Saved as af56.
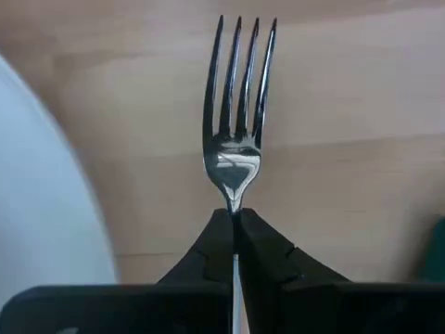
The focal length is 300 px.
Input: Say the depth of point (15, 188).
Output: about 12.5 centimetres
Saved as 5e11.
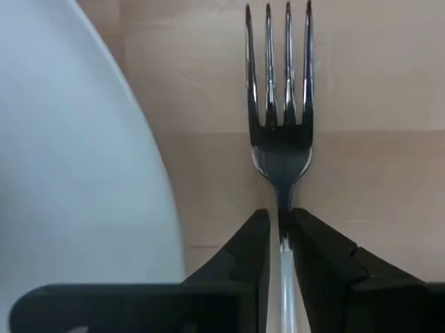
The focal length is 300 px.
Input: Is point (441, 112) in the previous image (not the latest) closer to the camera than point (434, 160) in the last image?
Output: nope
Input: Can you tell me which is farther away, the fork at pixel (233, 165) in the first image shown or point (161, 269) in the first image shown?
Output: point (161, 269) in the first image shown
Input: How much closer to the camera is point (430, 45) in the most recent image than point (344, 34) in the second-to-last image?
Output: 2.3 centimetres
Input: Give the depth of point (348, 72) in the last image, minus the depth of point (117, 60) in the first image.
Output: -2.1 centimetres
